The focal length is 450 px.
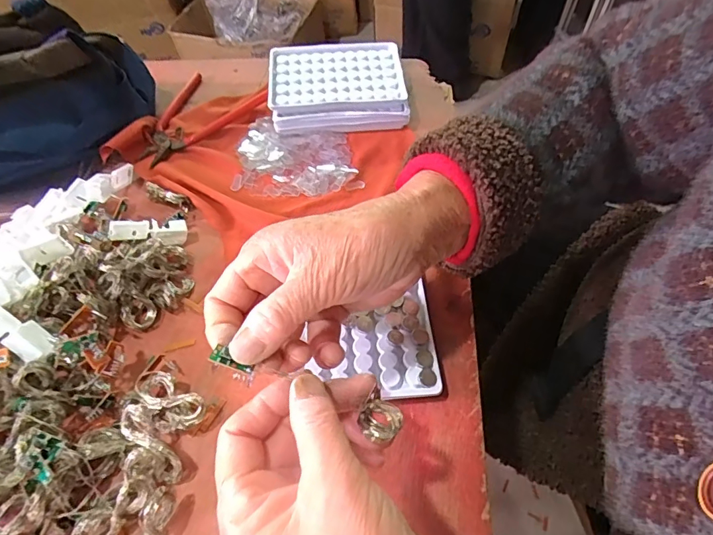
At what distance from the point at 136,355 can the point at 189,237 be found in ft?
0.353

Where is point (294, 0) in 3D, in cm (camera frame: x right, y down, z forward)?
(-19.5, -83.9, 142.3)

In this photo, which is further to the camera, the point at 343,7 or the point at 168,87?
the point at 343,7

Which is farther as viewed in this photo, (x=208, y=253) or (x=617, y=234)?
(x=617, y=234)

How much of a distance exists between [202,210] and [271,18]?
3.879ft

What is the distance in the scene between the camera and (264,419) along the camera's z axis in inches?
8.18

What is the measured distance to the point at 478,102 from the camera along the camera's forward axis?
1.311 m

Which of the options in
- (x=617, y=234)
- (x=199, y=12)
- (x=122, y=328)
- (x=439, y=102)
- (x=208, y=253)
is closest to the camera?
(x=122, y=328)

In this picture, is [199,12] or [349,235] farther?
[199,12]

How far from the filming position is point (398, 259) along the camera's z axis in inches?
9.00

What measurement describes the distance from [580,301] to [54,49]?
0.487 meters

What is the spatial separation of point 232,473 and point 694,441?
194mm

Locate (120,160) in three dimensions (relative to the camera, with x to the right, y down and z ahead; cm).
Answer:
(-23.1, -10.5, 44.5)

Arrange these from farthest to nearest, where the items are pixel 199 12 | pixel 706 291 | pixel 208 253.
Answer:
1. pixel 199 12
2. pixel 208 253
3. pixel 706 291

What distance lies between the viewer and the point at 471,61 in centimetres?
129.8

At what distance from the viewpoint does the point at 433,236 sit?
0.244m

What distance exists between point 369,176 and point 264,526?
30.2cm

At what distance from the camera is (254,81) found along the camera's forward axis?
1.701ft

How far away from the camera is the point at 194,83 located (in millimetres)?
511

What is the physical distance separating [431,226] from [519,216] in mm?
59

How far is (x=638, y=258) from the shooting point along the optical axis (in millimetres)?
262

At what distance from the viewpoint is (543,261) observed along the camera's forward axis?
0.451m

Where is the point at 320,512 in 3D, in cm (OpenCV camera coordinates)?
(-1.3, 9.1, 16.8)
